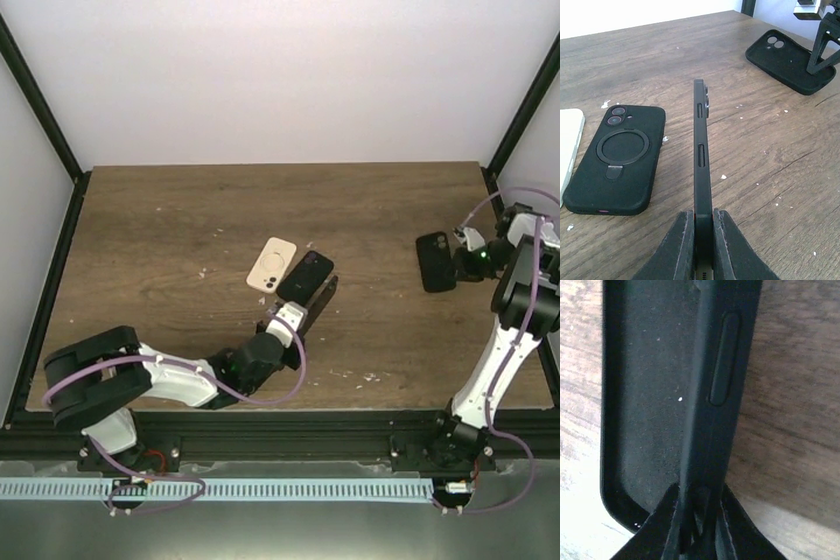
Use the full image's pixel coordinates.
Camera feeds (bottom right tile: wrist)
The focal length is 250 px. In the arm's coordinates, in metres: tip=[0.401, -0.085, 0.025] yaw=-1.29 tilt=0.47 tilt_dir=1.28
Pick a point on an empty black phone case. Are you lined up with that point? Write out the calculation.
Empty black phone case: at (651, 380)
Where the gripper would land: (711, 481)
Offset right in the picture ≈ -0.026 m
Offset up in the picture ≈ 0.042 m
Picture right, in the arm's axes = (cos(yaw), sin(yaw)) = (cos(-1.29), sin(-1.29)) = (0.277, -0.961)
Picture up, in the arm's axes = (-sin(yaw), cos(yaw)) = (0.961, 0.277)
Move = offset right * picture right + offset up * picture up = -0.026 * (0.277, -0.961) + 0.042 * (0.961, 0.277) = (0.033, 0.037) m
Goal = tip + move = (0.401, -0.085) + (0.033, 0.037) = (0.434, -0.048) m
Distance to move = sqrt(0.033^2 + 0.037^2) = 0.050 m
Lined up (within 0.02 m)? 0.050 >= 0.02, so no
